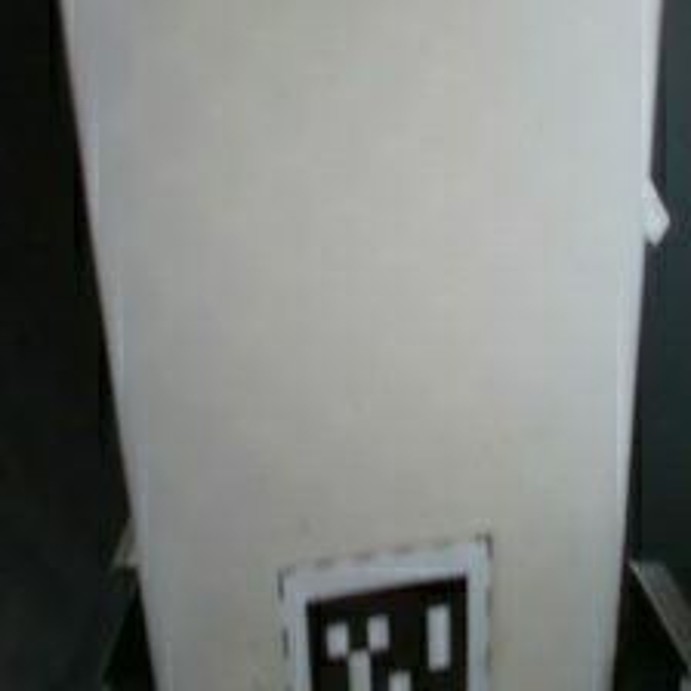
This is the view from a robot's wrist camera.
Operator: How much is the distance from point (x=7, y=121) to point (x=47, y=254), in inches? Answer in JSON.
Robot: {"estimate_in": 1.3}
Operator: Estimate the distance from the camera to point (x=115, y=488). I need it in inches. Answer in JSON.
Robot: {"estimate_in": 9.1}
Operator: Are the camera and point (x=50, y=131) less than 20 in apart? Answer in JSON.
Robot: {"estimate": true}
